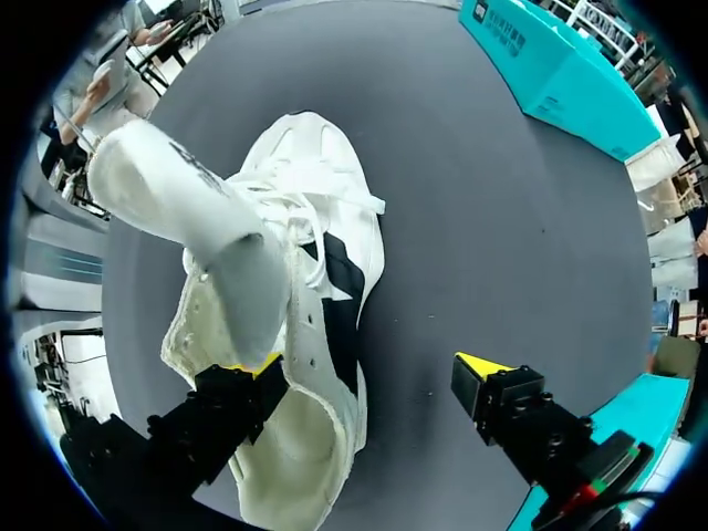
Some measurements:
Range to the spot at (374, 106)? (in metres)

Approx. 0.204m.

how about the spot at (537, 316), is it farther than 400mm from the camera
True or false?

False.

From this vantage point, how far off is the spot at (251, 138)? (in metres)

Approx. 0.200m.

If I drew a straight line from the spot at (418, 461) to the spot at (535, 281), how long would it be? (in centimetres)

Approx. 20.5cm.

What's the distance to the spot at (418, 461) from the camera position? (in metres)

Approx. 0.162m.

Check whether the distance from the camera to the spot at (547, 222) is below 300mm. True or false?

True.

